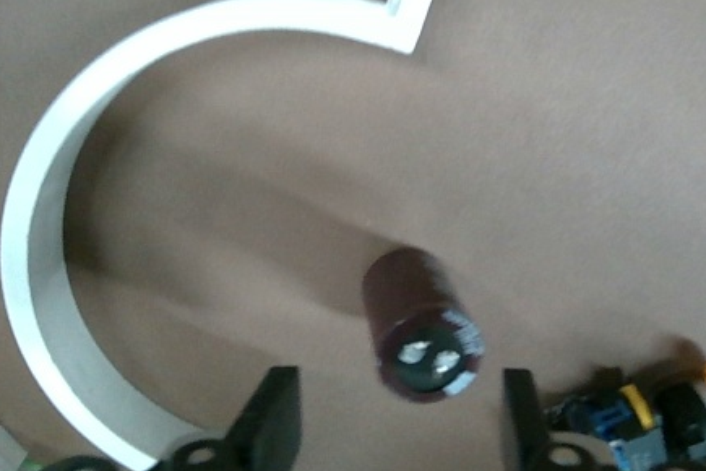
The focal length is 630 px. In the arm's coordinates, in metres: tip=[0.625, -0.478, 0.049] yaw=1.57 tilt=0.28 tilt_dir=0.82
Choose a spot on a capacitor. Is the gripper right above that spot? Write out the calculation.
Capacitor: pixel (422, 324)
Going straight down, the gripper lands at: (395, 407)
Error right in the picture: about 0.008 m
Error up in the picture: about 0.024 m
Picture right, in the arm's axes = (cos(yaw), sin(yaw)) = (cos(1.57), sin(1.57)) = (0.001, 1.000)
Picture up, in the arm's axes = (-sin(yaw), cos(yaw)) = (-1.000, 0.001)
Move = error right * picture right + error up * picture up = 0.008 * (0.001, 1.000) + 0.024 * (-1.000, 0.001) = (-0.024, 0.008) m
New position = tip + move = (0.625, -0.478) + (-0.024, 0.008) = (0.601, -0.470) m
Distance to move = sqrt((-0.024)^2 + 0.008^2) = 0.025 m
Lined up (within 0.02 m)? 0.025 >= 0.02, so no
